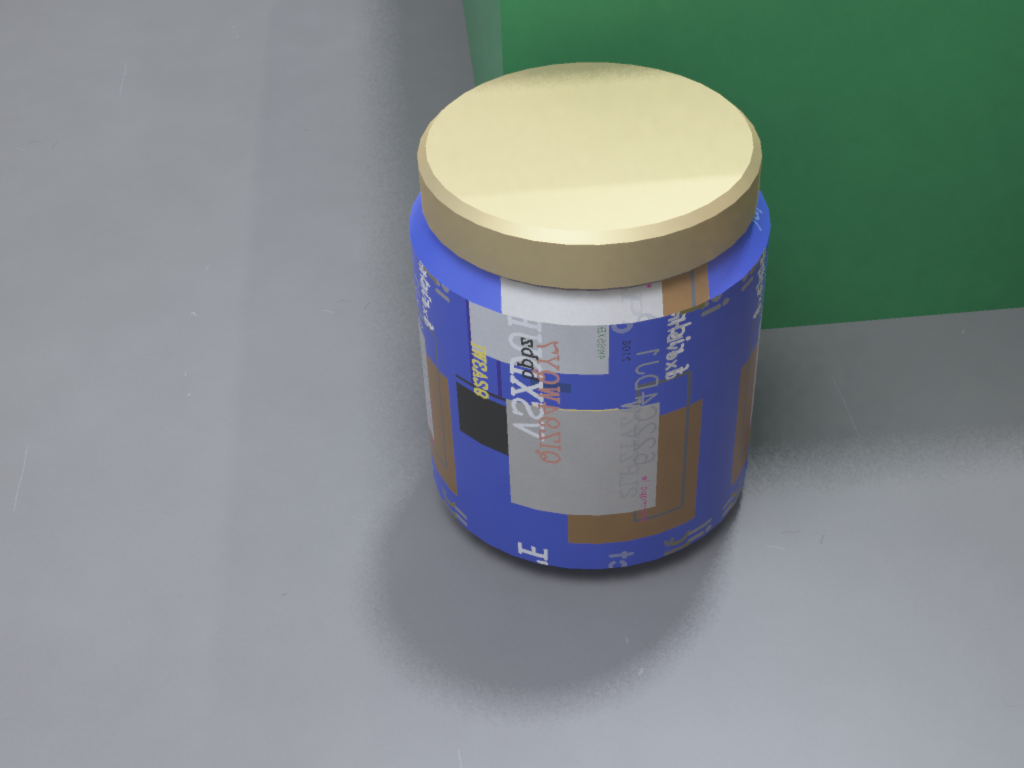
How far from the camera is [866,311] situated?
1.384ft

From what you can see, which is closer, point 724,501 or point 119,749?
point 119,749

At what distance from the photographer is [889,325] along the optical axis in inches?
16.61

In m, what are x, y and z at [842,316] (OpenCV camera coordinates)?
(0.098, -0.020, 0.422)

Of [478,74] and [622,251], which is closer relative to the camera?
[622,251]

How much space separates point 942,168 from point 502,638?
0.178 m

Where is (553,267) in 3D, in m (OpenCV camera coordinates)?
(0.008, -0.024, 0.292)

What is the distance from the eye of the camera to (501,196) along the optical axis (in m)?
0.298

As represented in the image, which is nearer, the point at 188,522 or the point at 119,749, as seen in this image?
the point at 119,749

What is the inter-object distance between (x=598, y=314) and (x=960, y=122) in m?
0.145

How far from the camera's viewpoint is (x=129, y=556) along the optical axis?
14.21 inches

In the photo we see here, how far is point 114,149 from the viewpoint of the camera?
516mm

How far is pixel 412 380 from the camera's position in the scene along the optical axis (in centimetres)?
41.0

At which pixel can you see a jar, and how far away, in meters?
(589, 309), 0.297 meters

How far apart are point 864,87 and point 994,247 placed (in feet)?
0.233

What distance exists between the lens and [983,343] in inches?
16.30

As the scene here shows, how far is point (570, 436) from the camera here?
0.317 m

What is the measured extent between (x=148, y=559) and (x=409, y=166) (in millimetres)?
193
